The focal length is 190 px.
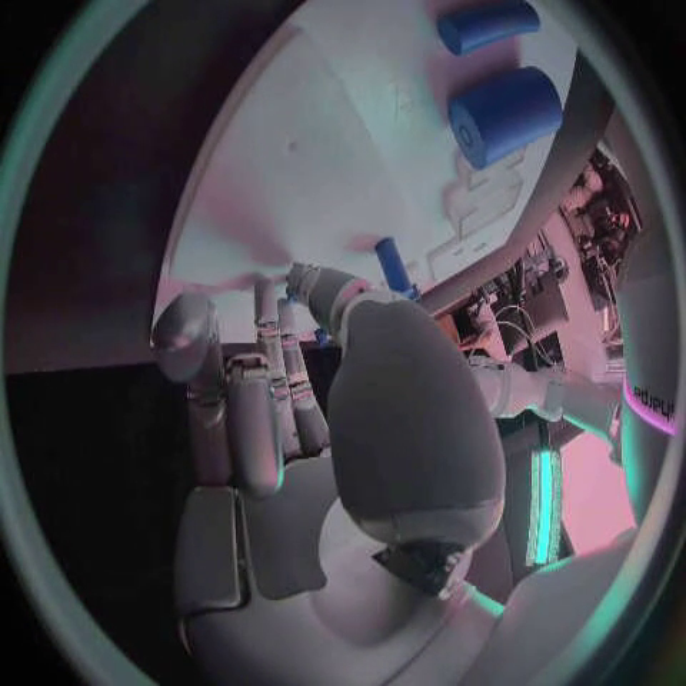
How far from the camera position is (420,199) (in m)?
0.120

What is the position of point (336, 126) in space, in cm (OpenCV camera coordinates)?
(0.0, -7.5, 6.4)

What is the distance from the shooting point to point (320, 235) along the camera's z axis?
0.397 ft

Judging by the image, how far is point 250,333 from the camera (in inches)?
8.84

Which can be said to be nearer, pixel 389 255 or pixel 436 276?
pixel 389 255

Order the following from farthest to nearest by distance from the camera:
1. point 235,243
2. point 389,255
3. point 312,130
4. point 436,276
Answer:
point 436,276 → point 389,255 → point 235,243 → point 312,130

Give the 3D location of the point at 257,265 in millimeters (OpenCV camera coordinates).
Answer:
(-54, -42, 121)

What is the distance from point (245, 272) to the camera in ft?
0.398

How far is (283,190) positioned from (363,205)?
0.172 ft

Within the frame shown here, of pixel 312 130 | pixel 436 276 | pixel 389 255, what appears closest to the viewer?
pixel 312 130

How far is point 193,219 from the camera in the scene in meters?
0.070

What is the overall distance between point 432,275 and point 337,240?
0.205m

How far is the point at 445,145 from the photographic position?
0.269ft

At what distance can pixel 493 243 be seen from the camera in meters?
0.244

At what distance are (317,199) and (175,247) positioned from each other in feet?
0.269

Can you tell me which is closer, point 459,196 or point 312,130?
point 312,130

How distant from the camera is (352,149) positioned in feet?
0.248

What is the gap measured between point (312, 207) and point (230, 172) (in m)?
0.048

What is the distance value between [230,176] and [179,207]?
0.104ft

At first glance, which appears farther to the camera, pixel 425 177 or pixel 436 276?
pixel 436 276

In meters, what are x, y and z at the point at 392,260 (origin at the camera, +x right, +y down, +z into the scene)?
(0.040, -0.047, 0.132)

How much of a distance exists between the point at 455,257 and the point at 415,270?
7.1 cm

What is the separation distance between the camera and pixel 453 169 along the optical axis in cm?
10.0
